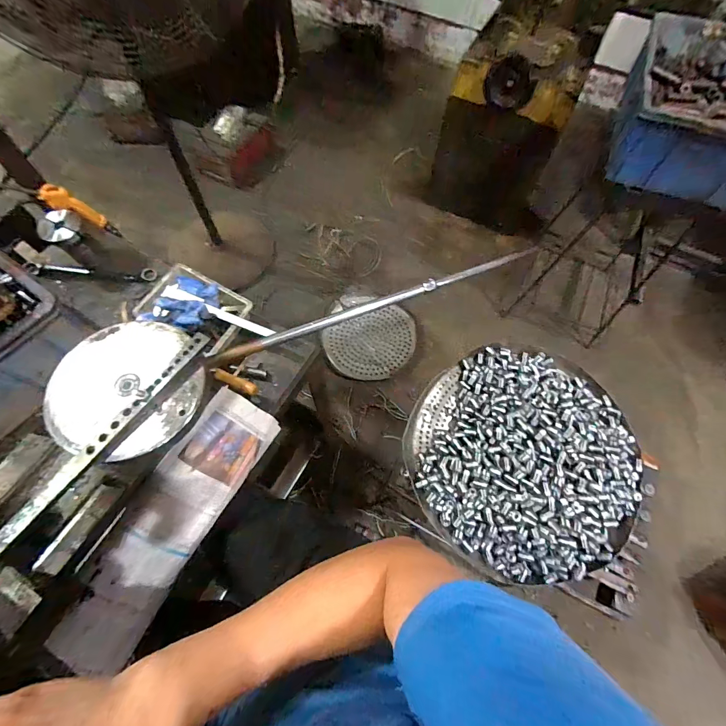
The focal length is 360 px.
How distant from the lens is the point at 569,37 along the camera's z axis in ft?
3.832

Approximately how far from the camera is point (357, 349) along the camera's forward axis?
1.472 m

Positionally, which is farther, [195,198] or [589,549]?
[195,198]

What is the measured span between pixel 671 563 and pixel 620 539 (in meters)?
0.944

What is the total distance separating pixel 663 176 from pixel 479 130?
2.408 ft

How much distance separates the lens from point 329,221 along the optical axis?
1.535m

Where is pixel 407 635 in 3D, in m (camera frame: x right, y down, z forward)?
(0.030, 0.183, 0.242)

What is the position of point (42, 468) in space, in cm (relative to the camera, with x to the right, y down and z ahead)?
(-41.3, 13.5, 46.4)

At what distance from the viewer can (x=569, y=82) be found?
1.225 meters

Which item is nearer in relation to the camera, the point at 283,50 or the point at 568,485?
the point at 568,485

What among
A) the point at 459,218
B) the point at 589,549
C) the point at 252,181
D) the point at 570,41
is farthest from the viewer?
the point at 252,181

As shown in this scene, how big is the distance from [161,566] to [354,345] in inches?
41.93

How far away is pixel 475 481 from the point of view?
0.580 metres

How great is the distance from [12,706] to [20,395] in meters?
0.501

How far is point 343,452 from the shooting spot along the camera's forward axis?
51.55 inches

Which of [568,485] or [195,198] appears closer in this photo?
[568,485]

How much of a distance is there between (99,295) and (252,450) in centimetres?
43.2

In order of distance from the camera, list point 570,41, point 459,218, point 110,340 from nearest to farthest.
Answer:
1. point 110,340
2. point 570,41
3. point 459,218

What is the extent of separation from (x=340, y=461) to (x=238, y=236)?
40.72 inches

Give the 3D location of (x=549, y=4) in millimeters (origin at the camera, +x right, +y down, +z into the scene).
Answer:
(591, -1133, 1139)

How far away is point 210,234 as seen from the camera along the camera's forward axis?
151.4 cm

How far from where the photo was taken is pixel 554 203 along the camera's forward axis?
1522 mm

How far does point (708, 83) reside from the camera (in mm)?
811
